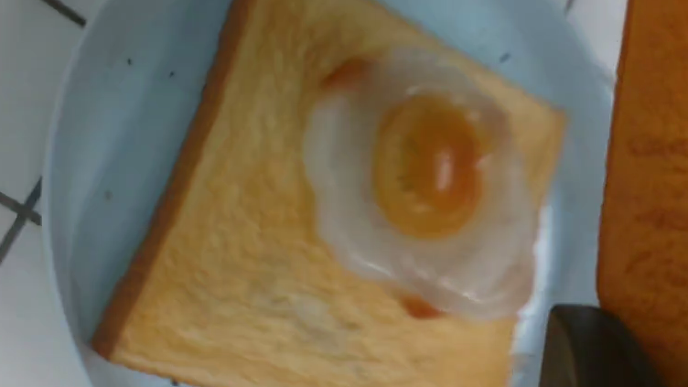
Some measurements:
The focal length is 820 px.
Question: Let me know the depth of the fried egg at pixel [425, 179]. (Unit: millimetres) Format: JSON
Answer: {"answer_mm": 227}

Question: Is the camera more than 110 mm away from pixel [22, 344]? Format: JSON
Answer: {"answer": true}

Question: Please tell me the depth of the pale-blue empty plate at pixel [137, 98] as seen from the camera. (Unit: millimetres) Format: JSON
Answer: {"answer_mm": 215}

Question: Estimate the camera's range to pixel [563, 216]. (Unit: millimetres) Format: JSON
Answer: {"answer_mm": 285}

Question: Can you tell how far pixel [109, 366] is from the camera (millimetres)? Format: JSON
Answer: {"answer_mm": 194}

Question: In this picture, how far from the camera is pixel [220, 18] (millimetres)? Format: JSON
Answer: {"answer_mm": 228}

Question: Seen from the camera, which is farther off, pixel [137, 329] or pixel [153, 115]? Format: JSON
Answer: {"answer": "pixel [153, 115]"}

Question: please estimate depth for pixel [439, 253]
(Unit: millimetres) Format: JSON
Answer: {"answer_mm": 230}

